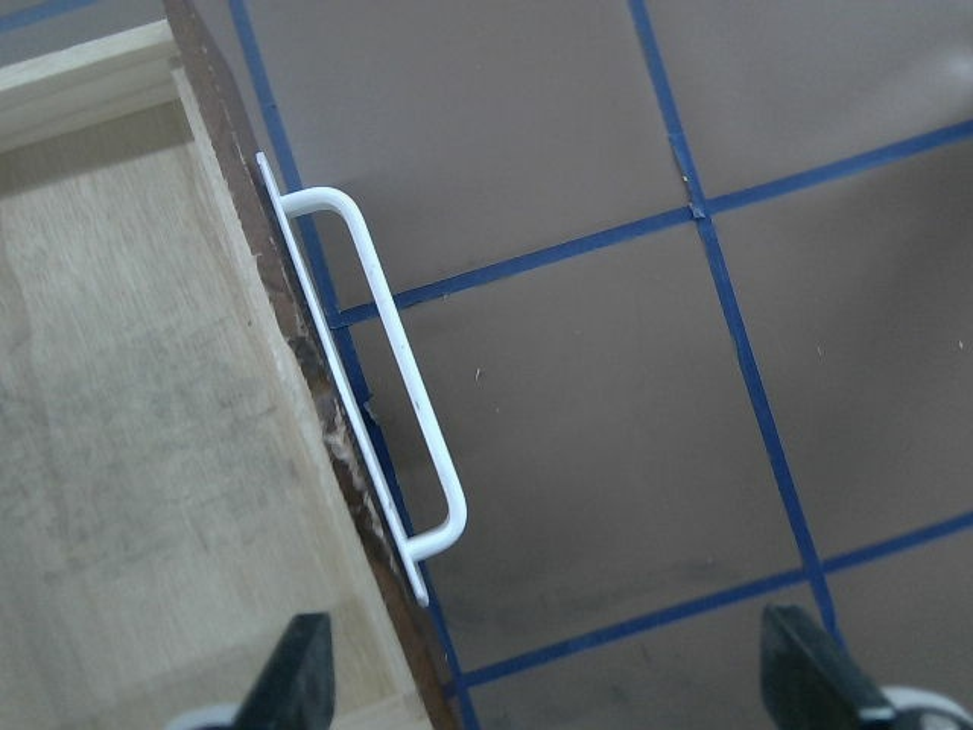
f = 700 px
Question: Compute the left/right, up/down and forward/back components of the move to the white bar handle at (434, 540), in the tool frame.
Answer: 1.4 in left, 1.2 in down and 5.4 in forward

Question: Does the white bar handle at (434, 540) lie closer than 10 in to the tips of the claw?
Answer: Yep

